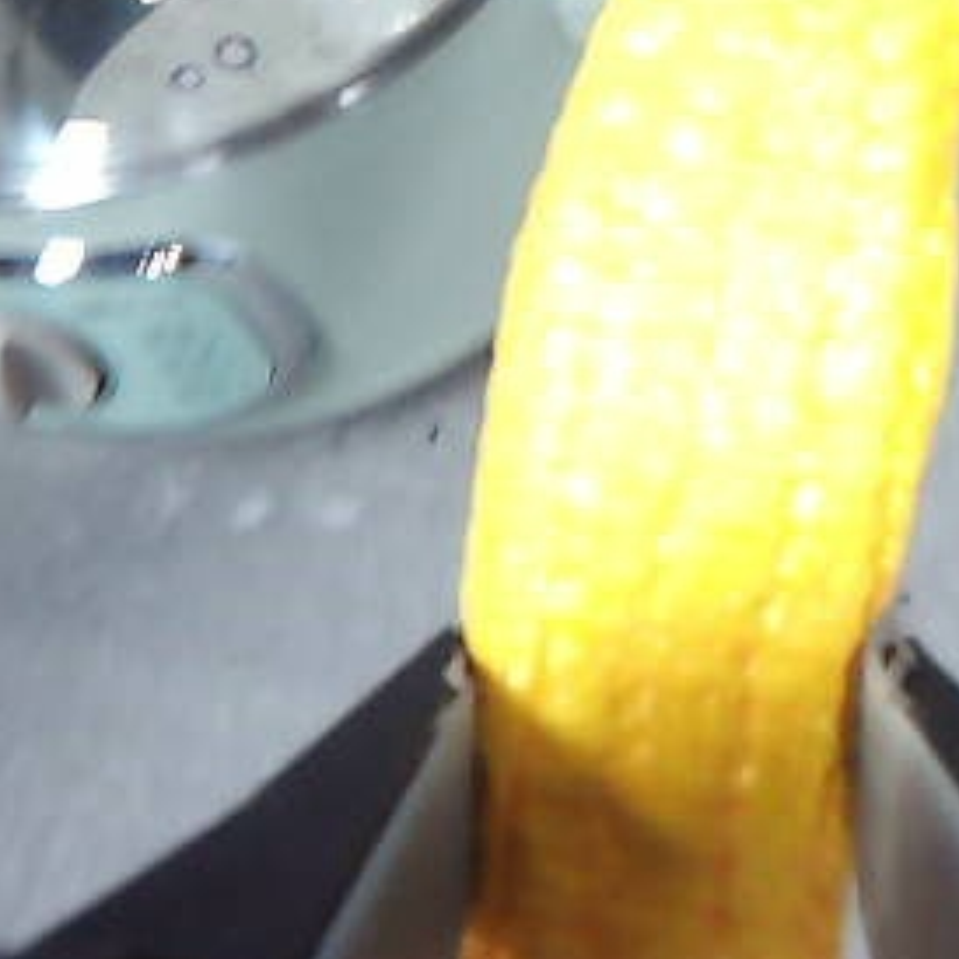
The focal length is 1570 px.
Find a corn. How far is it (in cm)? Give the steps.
Position in the image: (722, 341)
Endpoints: (478, 479), (906, 550)
Apparent size = √((906 - 478)² + (550 - 479)²) = 434 px
Physical size ≈ 3.2 cm
Distance from the camera = focal length × physical size / apparent size = 1570 × 3.2 / 434 = 11.6 cm
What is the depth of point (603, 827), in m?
0.12
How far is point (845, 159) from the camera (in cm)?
11.7
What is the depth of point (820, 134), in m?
0.12
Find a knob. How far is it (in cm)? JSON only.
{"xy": [22, 365], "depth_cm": 37.1}
